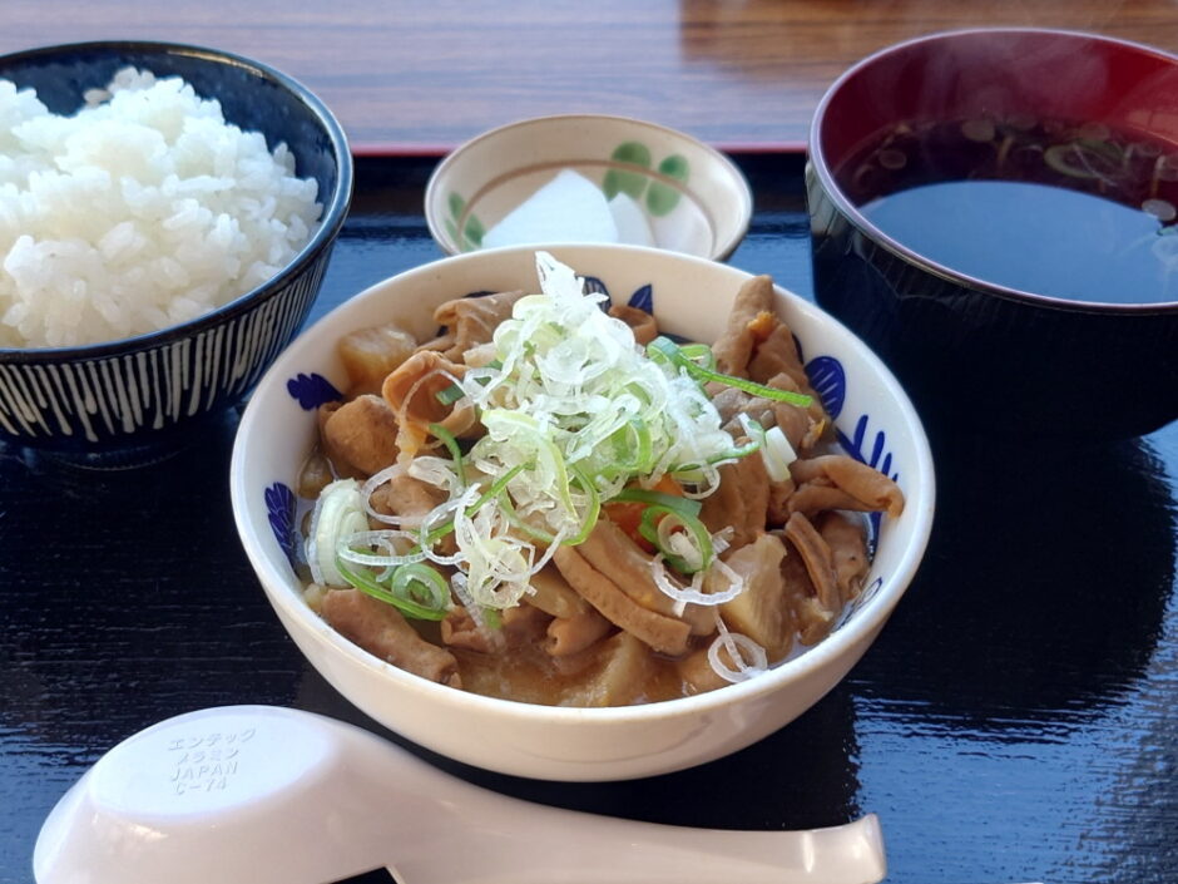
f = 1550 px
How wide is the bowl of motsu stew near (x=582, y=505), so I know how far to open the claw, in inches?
5.8 in
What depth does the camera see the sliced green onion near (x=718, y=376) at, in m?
0.345 m
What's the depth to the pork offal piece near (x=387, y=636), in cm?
31.0 cm
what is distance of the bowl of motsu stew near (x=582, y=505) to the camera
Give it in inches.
12.5 in
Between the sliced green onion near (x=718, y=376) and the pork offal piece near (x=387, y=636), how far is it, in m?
0.094 m
